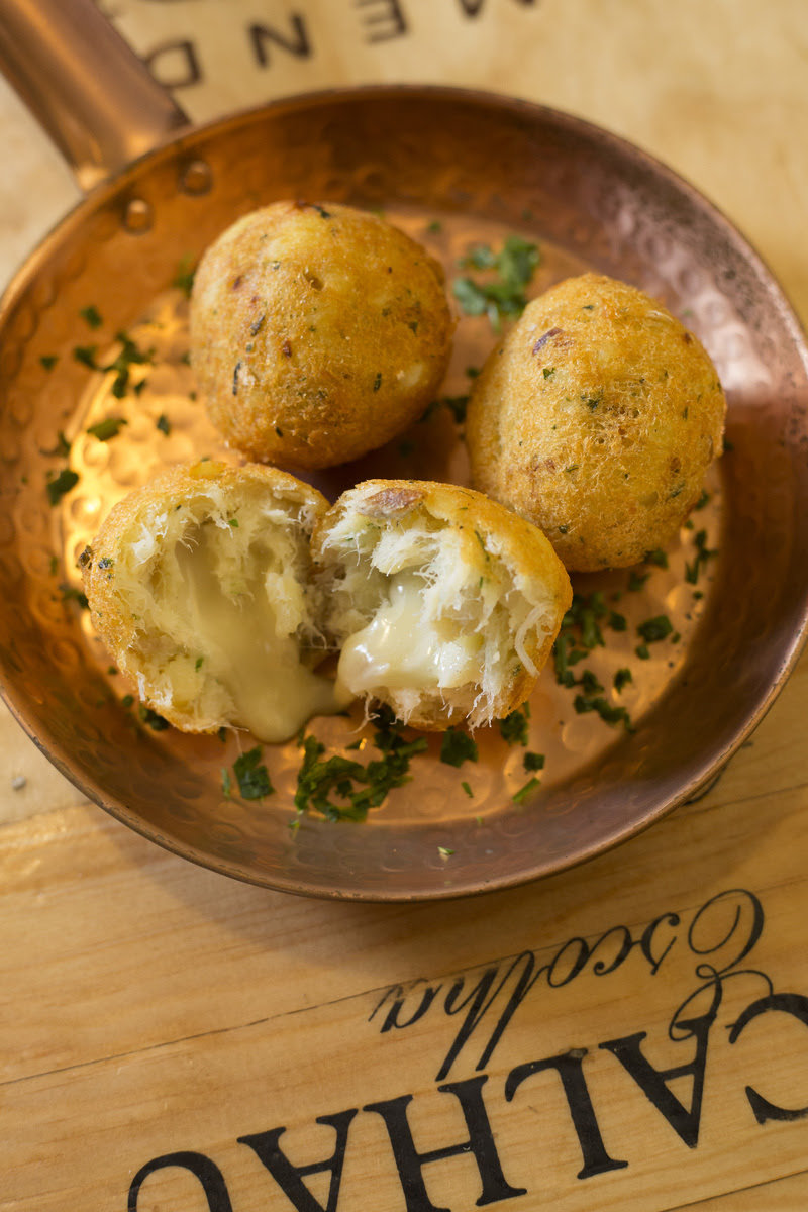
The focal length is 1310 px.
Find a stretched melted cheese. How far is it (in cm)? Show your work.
Location: (253, 652)
Endpoints: (180, 545), (301, 725)
Size in the image = √((301 - 180)² + (725 - 545)²) = 217 px
Real size ≈ 3.8 cm
Depth = focal length × real size / size in the image = 1310 × 3.8 / 217 = 22.9 cm
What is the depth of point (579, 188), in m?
0.266
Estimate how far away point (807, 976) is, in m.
0.231
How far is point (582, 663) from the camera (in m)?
0.243
